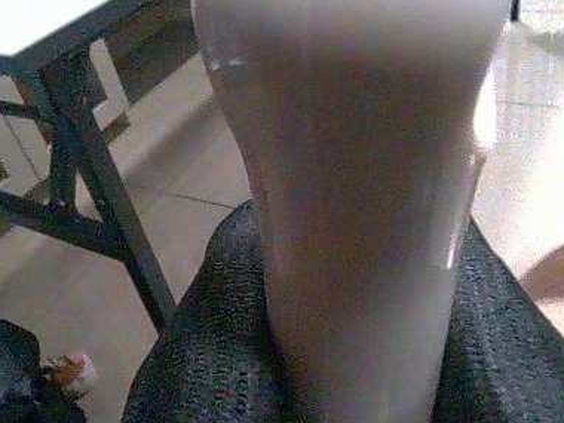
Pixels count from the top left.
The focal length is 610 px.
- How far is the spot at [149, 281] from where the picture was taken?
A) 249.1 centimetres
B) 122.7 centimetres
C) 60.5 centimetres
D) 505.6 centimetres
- C
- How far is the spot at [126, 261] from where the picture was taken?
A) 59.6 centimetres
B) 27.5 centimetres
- A
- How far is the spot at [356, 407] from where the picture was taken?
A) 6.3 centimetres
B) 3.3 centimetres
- A
